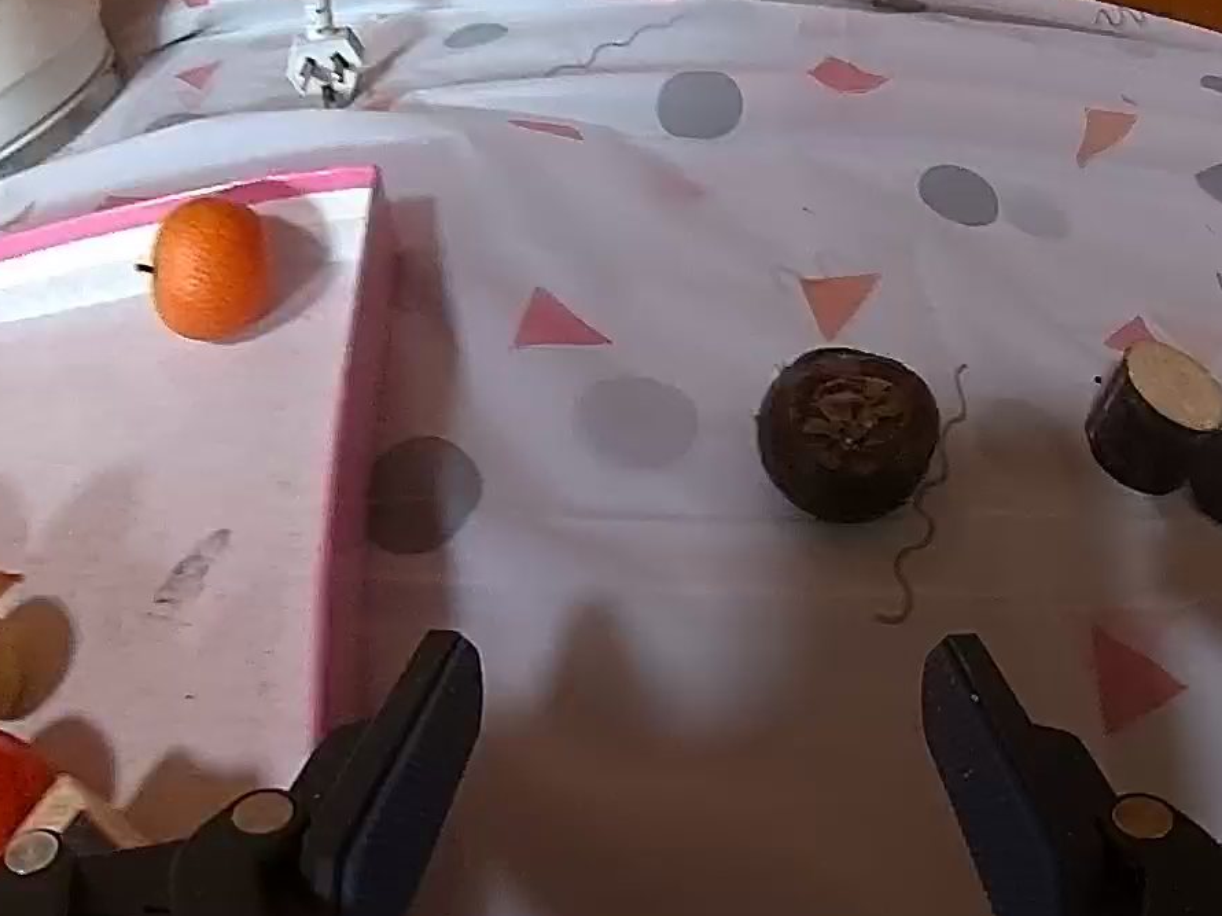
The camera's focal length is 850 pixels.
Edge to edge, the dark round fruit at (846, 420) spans 3.9 cm.
